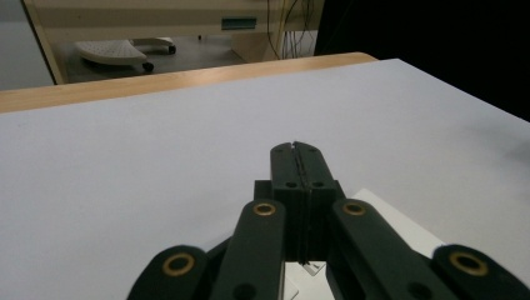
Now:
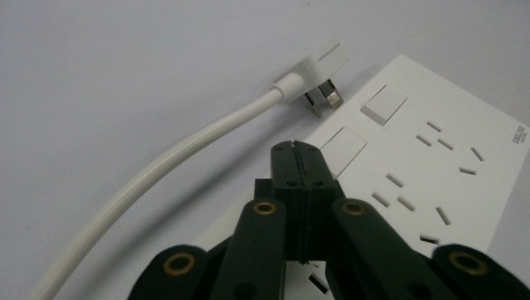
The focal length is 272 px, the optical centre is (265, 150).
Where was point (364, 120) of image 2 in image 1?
hidden
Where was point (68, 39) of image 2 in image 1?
[140, 161]
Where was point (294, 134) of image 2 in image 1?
hidden
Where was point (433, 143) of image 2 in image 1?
hidden
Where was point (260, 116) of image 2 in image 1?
hidden
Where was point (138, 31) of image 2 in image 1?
[186, 158]
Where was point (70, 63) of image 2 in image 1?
[141, 178]
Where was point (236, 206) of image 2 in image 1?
hidden
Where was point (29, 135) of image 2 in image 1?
[113, 229]
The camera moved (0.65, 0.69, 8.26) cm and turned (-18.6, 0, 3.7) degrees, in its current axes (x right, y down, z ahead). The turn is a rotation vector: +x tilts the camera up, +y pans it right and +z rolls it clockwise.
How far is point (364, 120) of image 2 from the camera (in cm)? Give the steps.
In image 1: hidden, so can't triangulate
Depth ≈ 13.8 cm
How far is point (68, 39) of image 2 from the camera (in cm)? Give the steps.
In image 1: (140, 161)
Lens distortion: small
Without the rotation = (140, 161) rotated by (18.6, 0, -3.7) degrees = (134, 79)
Disparity in x = 134 − 68 = 66 px
Pixels from centre = 134 − 265 = -131 px
Depth = (focal length × move right − pixels from centre × move ahead) ÷ disparity = (272 × 0.65 − (-131) × 8.26) ÷ 66 = (176.8 − (-1082.06)) ÷ 66 = 1258.86 ÷ 66 = 19.1 cm
